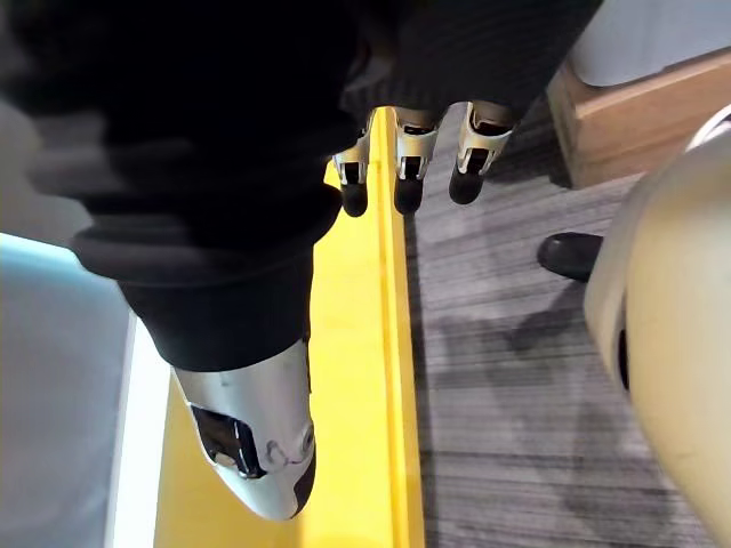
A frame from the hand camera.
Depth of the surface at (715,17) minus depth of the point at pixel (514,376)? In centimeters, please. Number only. -27.4
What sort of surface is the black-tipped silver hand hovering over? The hand is above a yellow panel and a grey, streaked surface next to it.
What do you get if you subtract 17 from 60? 43
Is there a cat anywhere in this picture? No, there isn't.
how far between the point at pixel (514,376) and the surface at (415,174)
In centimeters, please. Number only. 48.8
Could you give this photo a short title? Robot hand reaching down
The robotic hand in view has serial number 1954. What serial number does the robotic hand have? The robotic hand's serial number is 1954.
